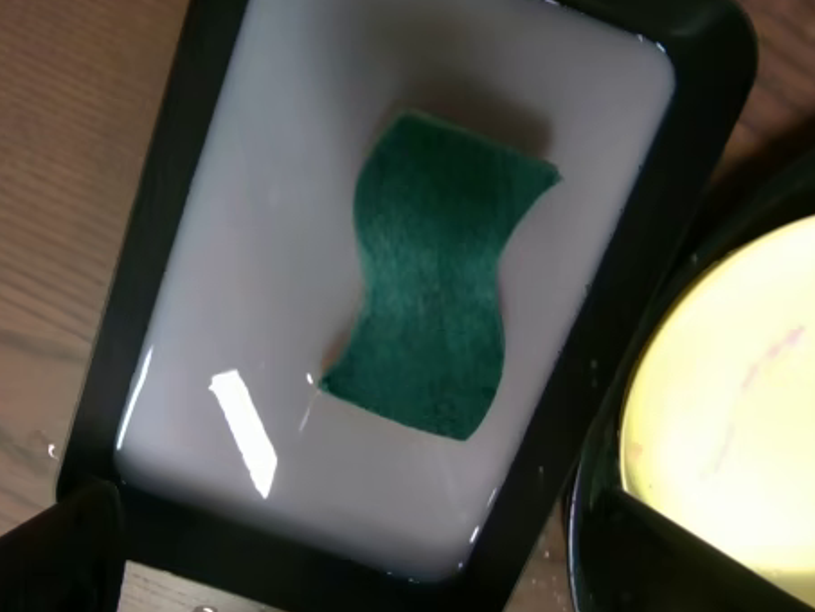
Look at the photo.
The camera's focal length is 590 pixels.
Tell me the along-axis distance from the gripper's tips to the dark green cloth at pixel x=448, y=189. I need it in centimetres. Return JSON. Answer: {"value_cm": 13.9}
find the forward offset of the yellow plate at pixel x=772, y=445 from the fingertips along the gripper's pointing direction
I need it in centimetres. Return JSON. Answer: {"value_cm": 13.6}
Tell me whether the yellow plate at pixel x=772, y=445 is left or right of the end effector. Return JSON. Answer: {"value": "right"}
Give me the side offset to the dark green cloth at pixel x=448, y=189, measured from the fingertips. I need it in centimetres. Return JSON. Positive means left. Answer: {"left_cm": -3.4}
